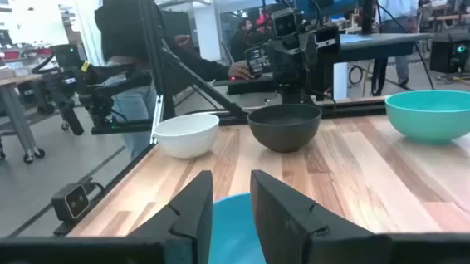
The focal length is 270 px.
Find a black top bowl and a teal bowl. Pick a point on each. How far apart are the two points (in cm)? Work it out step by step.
Black top bowl: pixel (291, 133), depth ≈ 50.6 cm
Teal bowl: pixel (428, 114), depth ≈ 45.2 cm
Gap in the image plane ≈ 21.9 cm
Depth gap = 50.6 - 45.2 = 5.4 cm
Total distance = sqrt(gap in the image plane^2 + depth gap^2) = sqrt(21.9^2 + 5.4^2) = 22.6 cm
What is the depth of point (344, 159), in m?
0.50
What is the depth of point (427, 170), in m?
0.42
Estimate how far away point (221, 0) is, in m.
4.64
